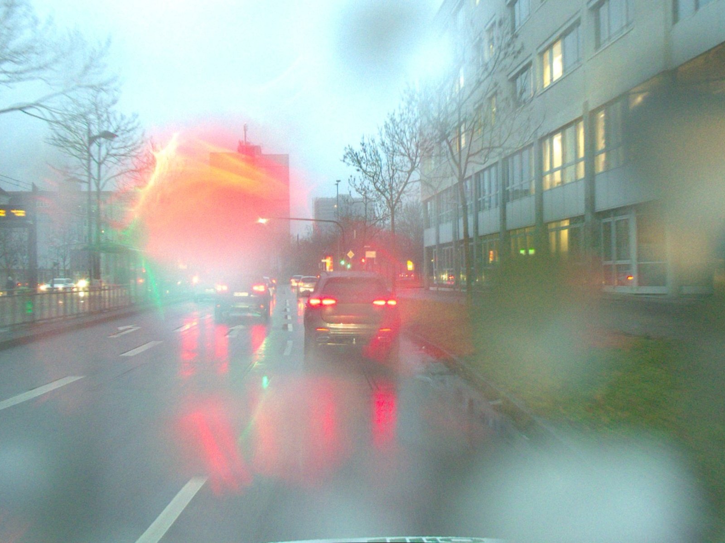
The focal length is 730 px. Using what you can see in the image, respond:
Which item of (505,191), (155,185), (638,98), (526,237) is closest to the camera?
(638,98)

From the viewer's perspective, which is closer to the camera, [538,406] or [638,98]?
[538,406]

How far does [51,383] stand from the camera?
10600 mm

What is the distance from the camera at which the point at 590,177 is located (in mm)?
26422

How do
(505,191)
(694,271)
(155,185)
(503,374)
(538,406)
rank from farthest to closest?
(155,185) > (505,191) > (694,271) > (503,374) > (538,406)

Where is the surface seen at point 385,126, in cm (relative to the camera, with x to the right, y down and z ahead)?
(101, -598, 3156)

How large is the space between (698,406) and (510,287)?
1194 inches

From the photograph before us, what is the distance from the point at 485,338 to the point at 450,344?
1607mm

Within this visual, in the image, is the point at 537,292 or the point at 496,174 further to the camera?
the point at 496,174

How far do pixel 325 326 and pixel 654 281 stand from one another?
13.9m

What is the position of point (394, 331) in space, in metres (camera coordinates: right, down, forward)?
(0.58, 1.05, 13.33)

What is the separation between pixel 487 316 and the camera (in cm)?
1901

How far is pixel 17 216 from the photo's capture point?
68.4 ft

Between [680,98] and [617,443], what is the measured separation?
888 inches

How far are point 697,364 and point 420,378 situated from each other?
18.0ft

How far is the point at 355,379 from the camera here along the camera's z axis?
13275 millimetres

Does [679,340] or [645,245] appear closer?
[679,340]

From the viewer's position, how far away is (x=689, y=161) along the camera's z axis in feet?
65.7

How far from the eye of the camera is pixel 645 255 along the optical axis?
77.3ft

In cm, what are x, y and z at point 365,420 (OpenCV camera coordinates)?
(5, 253, 1307)

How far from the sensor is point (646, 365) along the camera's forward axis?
9.27m

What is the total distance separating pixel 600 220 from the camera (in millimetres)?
26117

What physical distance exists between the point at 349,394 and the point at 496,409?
4.92m
